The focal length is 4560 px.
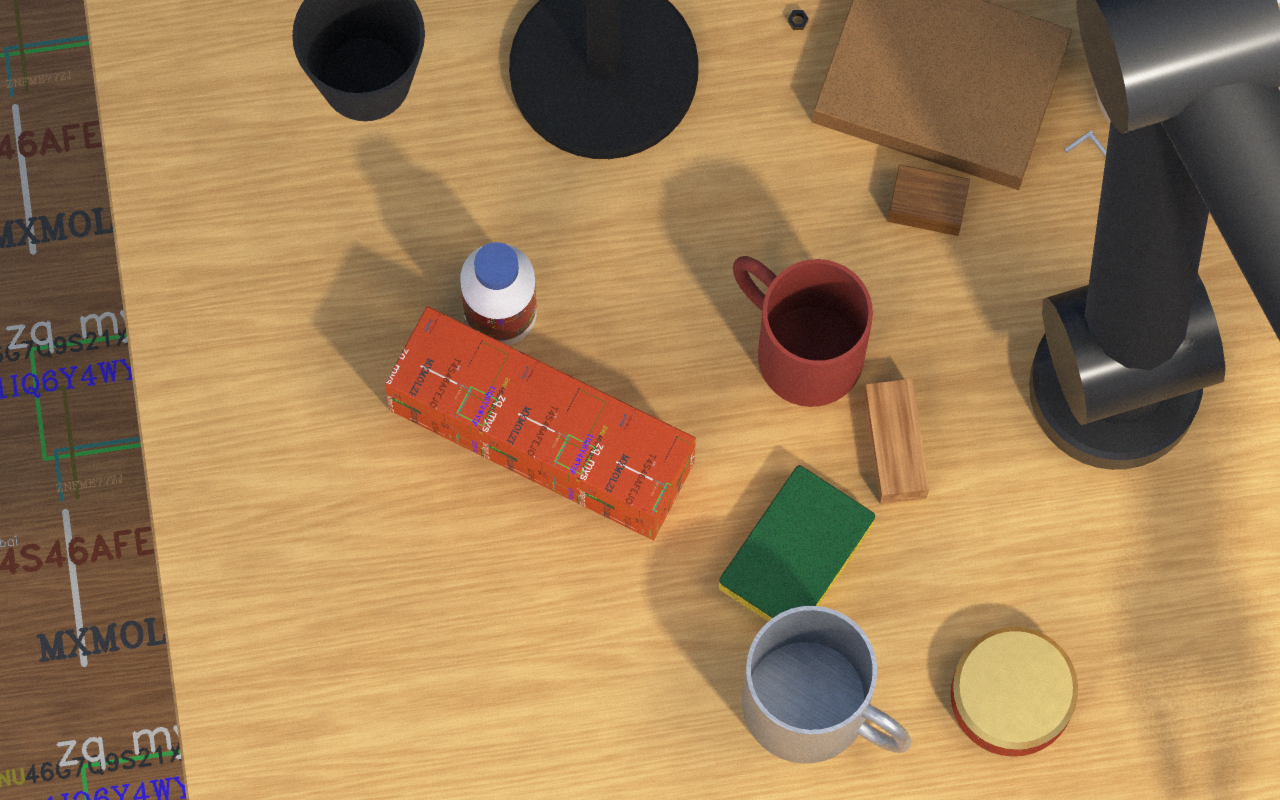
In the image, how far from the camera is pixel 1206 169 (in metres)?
2.652

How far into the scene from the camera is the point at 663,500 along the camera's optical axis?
3093 mm

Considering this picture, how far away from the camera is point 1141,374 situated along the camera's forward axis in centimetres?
303.0

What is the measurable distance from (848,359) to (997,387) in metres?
0.149

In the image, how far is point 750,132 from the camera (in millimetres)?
3236

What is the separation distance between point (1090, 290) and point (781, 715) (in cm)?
37.7

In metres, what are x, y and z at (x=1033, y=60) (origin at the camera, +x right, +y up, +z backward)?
(0.278, 0.240, -3.221)

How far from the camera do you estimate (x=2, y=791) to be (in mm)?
3931

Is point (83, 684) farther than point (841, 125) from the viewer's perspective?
Yes

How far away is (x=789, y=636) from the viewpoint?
311.1 cm

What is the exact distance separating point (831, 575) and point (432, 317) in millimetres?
326

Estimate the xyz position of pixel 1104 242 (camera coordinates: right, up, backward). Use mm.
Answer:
(294, 100, -2885)

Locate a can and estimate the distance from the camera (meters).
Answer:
(1014, 691), 3.097 meters

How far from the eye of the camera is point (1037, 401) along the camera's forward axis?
3154mm

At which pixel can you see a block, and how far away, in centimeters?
(896, 441), 315.1 centimeters

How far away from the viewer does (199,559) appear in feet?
10.347

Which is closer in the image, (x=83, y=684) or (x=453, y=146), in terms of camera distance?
(x=453, y=146)

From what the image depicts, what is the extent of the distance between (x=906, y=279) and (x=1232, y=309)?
0.754 feet
